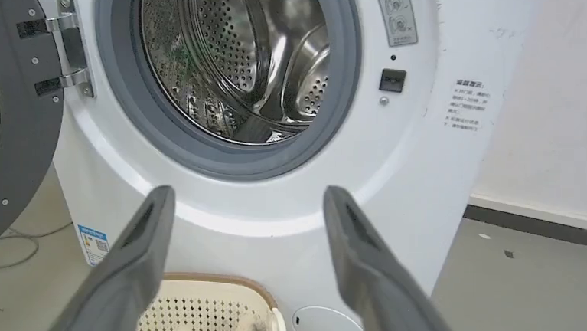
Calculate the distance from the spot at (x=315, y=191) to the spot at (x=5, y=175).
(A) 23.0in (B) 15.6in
(B) 15.6in
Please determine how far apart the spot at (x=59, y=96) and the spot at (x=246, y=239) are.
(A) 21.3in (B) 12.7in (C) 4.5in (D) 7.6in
(B) 12.7in
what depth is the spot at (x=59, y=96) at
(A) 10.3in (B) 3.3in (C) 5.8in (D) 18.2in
(D) 18.2in
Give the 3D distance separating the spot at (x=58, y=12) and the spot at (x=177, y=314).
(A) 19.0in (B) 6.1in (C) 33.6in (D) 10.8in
(A) 19.0in
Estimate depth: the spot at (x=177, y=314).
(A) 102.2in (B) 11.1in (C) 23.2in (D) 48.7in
(C) 23.2in
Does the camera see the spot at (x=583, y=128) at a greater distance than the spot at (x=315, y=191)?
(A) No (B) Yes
(B) Yes
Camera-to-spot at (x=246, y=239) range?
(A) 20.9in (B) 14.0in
(A) 20.9in
